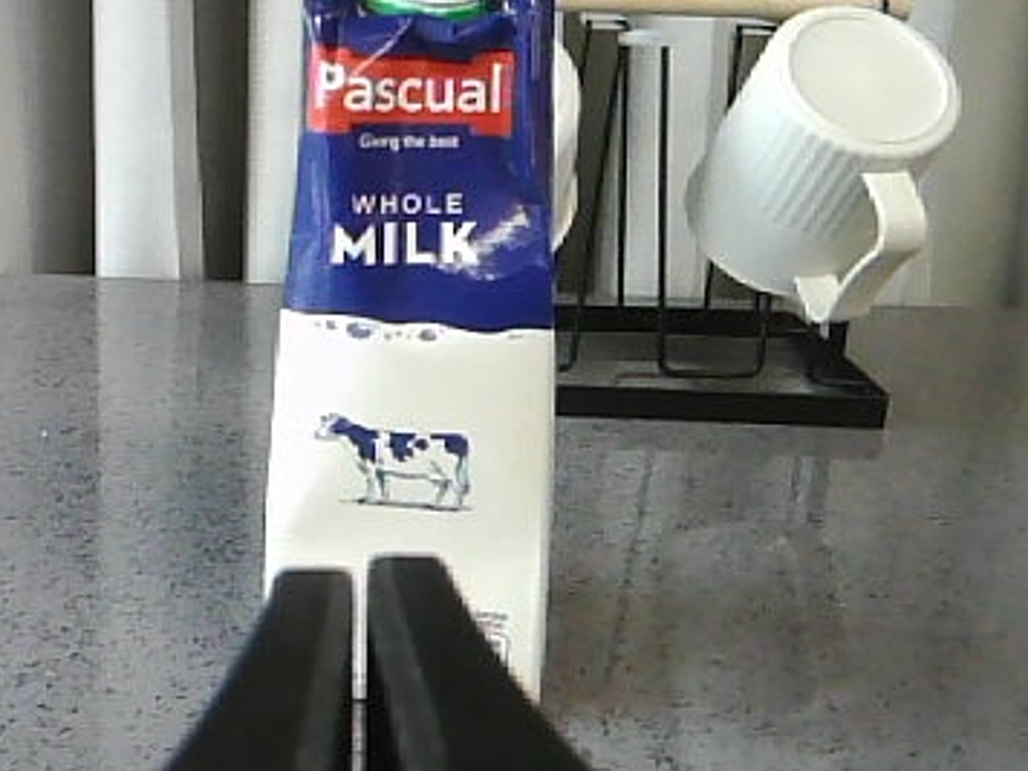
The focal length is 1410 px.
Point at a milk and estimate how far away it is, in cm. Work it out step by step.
Position in the image: (414, 324)
Edge pixels: (285, 299), (553, 313)
Span in the image = sqrt((553 - 285)**2 + (313 - 299)**2) = 268 px
Physical span ~ 6.4 cm
Depth = focal length * physical span / span in the image = 1410 * 6.4 / 268 = 33.7 cm
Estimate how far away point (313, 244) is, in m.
0.330
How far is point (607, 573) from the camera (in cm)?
45.3
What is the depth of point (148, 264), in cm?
77.3
